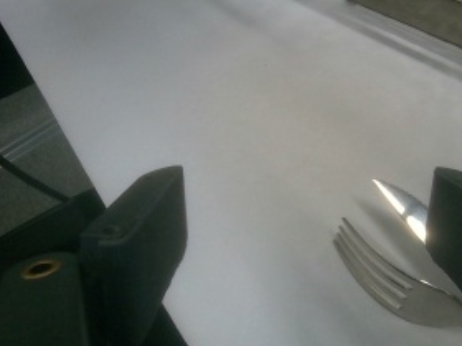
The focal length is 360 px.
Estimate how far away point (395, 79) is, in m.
0.237
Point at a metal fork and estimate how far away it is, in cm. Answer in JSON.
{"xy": [423, 303], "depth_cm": 15.5}
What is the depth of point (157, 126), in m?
0.244
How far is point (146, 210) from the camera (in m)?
0.075
